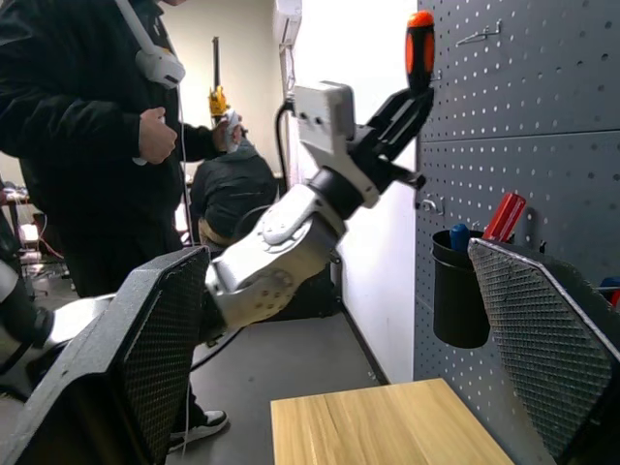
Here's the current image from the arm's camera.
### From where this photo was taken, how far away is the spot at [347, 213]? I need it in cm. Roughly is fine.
It's 32 cm away.

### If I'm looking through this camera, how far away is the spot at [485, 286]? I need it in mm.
Looks like 99 mm.

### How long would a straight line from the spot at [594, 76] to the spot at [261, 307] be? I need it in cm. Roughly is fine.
34 cm or so.

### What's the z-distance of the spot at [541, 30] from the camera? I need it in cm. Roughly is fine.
The spot at [541, 30] sits about 38 cm away.

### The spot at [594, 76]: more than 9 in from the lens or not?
yes

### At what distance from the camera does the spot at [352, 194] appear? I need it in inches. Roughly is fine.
Its depth is about 12 in.

